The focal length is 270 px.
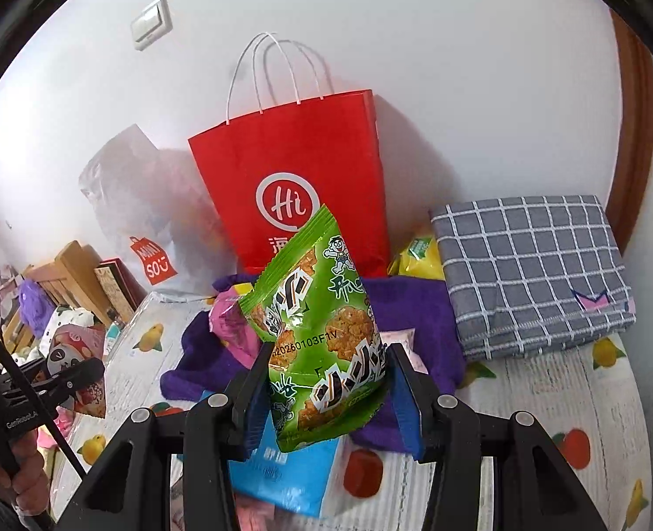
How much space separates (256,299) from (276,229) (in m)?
0.255

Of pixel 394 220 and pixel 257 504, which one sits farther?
pixel 394 220

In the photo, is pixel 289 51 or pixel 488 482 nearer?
pixel 488 482

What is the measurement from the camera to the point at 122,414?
0.918 feet

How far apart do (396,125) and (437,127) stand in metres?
0.060

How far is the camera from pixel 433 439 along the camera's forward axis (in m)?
0.058

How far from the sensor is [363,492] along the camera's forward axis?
0.185m

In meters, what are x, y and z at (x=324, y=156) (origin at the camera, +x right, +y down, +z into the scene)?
(-0.003, -0.120, 0.280)

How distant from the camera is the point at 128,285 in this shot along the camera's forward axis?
2.334 ft

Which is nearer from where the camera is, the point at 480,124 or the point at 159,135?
the point at 480,124

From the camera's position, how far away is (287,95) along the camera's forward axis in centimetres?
33.3

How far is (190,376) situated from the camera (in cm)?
29.2

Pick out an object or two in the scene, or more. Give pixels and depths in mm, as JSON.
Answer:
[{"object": "green pack", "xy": [324, 333], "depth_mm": 91}]

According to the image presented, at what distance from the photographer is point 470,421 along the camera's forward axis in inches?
2.35

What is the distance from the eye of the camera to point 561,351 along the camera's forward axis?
23.5 centimetres

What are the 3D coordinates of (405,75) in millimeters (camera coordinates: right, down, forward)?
(104, -259, 288)

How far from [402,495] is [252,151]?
39.6cm

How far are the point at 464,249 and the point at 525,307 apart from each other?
11.5 cm
